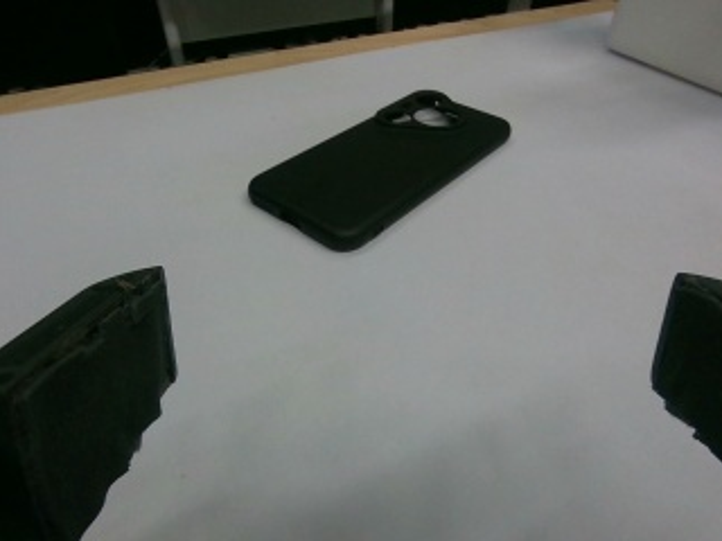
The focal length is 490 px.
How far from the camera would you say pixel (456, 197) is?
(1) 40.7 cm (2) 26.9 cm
2

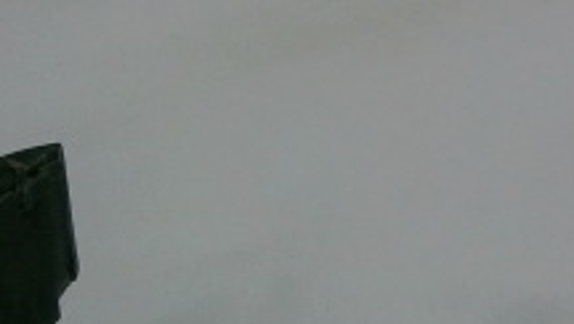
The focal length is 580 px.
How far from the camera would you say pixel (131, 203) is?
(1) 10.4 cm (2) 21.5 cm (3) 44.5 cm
2

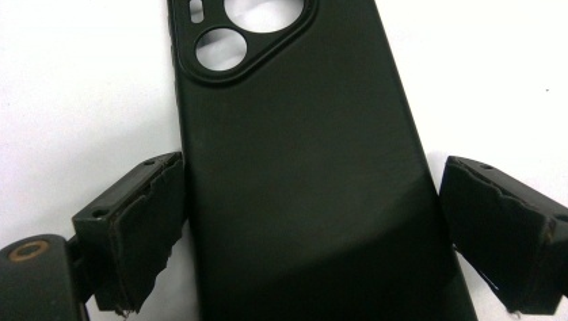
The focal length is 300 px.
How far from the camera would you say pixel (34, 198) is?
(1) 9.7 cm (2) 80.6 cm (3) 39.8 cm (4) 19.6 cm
1

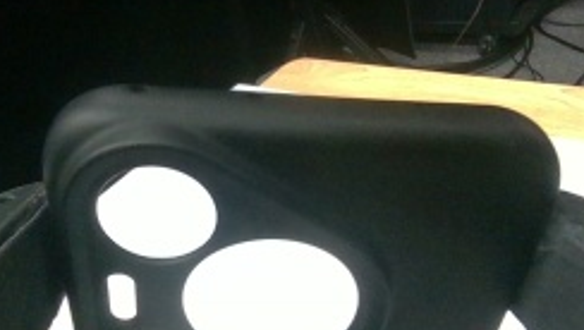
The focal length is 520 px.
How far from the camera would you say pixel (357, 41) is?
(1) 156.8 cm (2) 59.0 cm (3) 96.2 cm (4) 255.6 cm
1

